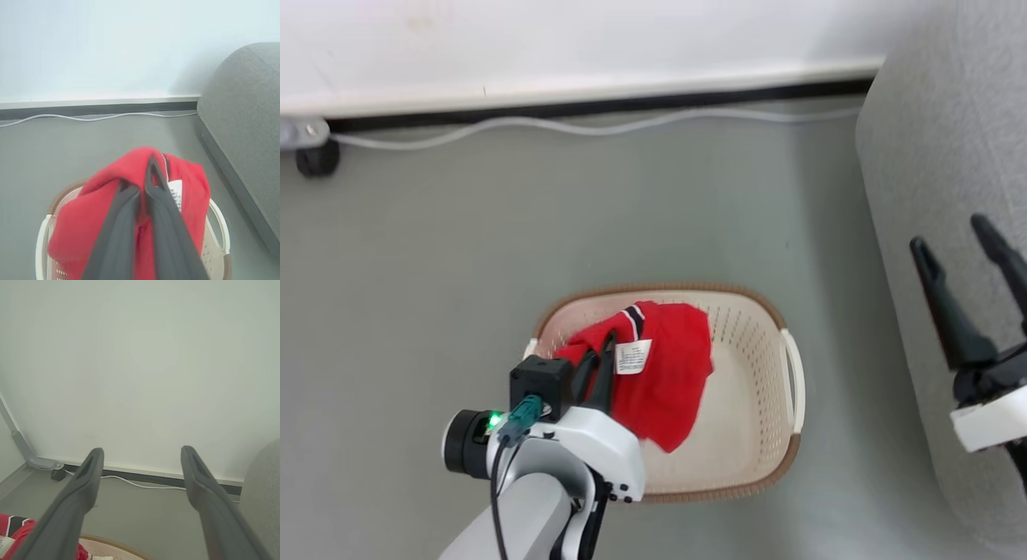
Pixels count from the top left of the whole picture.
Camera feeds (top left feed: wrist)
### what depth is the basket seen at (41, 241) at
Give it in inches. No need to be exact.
It's about 11in away.

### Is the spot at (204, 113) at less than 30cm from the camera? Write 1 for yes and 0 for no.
0

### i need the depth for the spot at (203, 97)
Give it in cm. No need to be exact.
About 60cm.

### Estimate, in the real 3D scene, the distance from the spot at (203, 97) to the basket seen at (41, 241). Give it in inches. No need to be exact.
Roughly 22in in a straight line.

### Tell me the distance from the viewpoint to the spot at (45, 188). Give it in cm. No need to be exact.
51cm.

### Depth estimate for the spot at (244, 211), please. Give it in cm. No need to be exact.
Roughly 53cm from the viewpoint.

